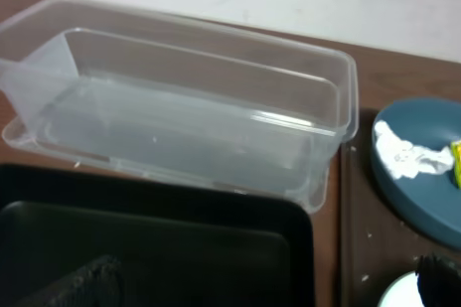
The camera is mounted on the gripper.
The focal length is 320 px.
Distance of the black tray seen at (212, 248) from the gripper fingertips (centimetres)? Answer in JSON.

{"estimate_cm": 18.8}

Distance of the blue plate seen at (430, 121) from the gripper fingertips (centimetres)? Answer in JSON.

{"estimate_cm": 37.5}

